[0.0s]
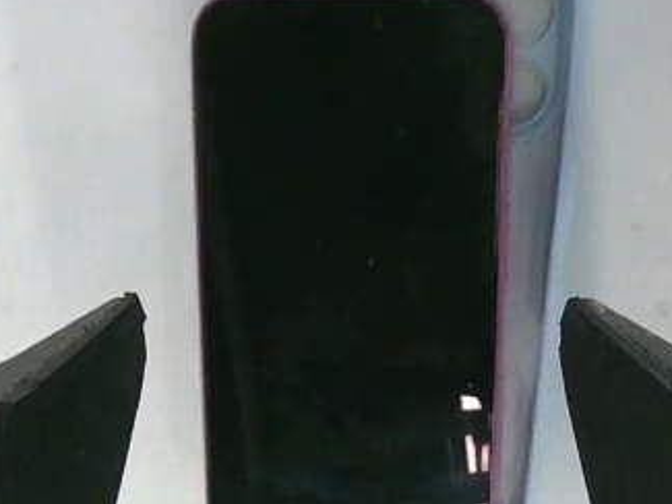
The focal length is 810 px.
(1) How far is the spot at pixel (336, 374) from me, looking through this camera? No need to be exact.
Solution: Approx. 7 inches.
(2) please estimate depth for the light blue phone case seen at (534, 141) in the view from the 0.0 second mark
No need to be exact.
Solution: Approx. 7 inches.
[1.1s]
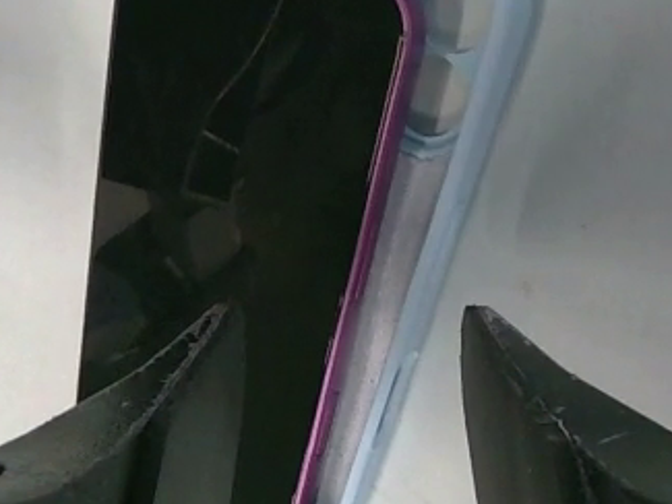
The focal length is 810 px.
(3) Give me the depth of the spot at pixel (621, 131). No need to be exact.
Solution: Approx. 6 inches.
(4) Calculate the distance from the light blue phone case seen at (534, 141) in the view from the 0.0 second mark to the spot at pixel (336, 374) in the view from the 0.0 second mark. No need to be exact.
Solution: Approx. 3 inches.
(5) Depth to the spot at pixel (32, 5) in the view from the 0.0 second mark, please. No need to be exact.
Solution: Approx. 8 inches.
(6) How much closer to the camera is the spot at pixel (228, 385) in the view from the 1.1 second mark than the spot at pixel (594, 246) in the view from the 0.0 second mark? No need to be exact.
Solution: 2 inches.
